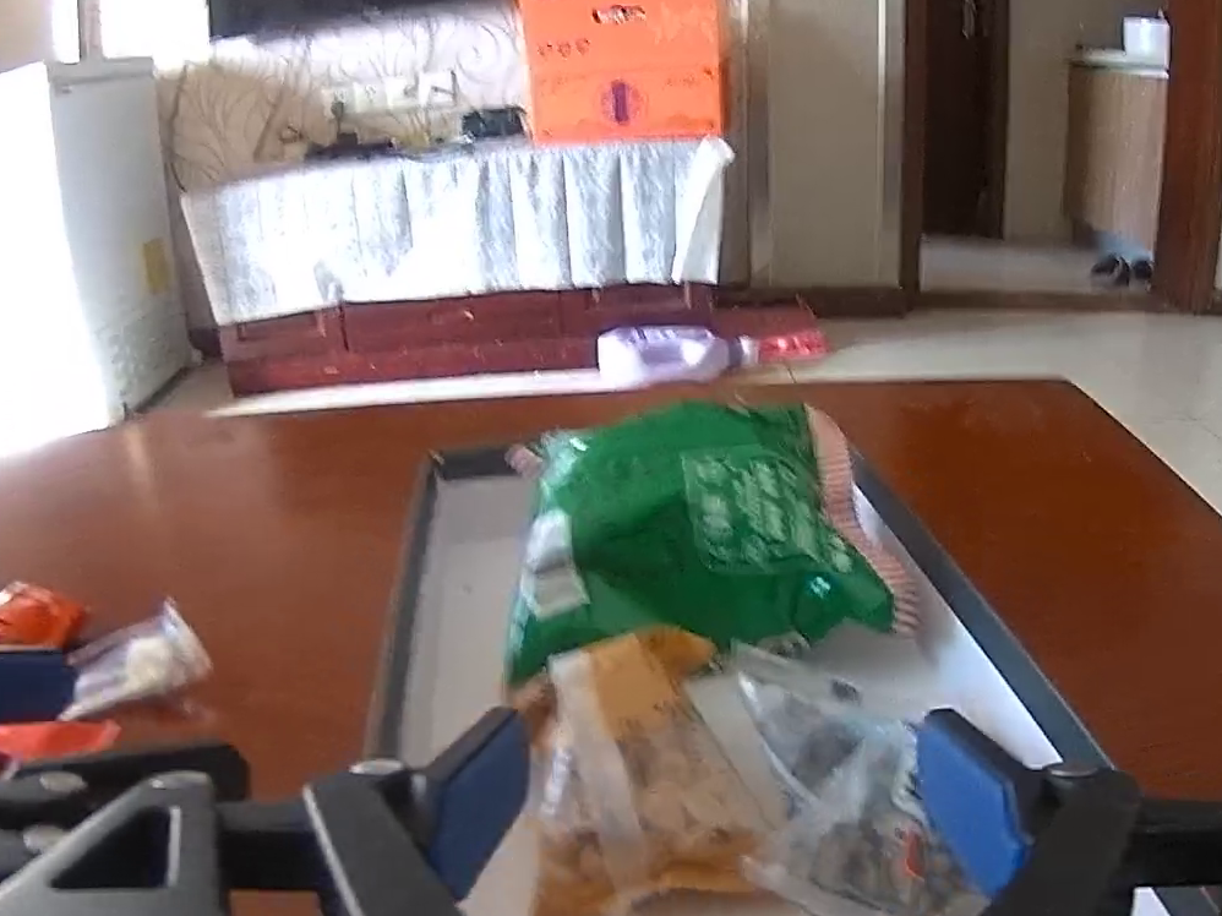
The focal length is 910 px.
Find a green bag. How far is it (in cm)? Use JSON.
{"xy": [712, 522], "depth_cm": 26.9}
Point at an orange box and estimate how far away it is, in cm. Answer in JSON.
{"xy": [671, 102], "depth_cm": 171.2}
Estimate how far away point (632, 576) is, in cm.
27.1
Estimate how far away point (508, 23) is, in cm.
197.0
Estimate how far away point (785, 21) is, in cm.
199.9
